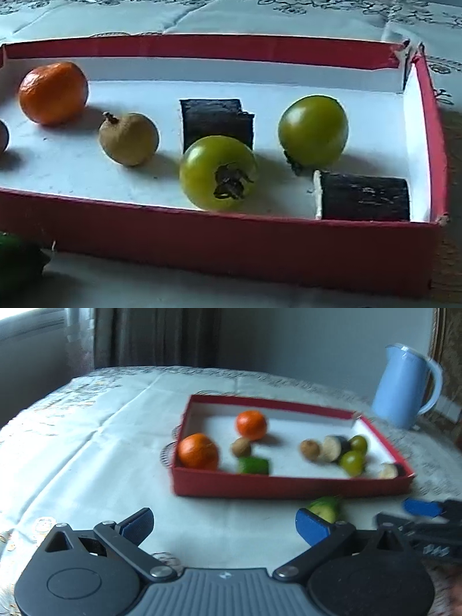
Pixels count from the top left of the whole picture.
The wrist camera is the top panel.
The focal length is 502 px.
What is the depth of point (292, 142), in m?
0.241
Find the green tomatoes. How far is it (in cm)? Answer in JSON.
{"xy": [219, 171], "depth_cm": 20.6}
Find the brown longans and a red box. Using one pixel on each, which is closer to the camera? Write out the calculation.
Brown longans: pixel (127, 138), depth: about 24.3 cm
Red box: pixel (148, 236), depth: about 18.0 cm
Comparison: 18.0 < 24.3
Closer to the camera: red box
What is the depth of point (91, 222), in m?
0.181
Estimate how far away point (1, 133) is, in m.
0.263
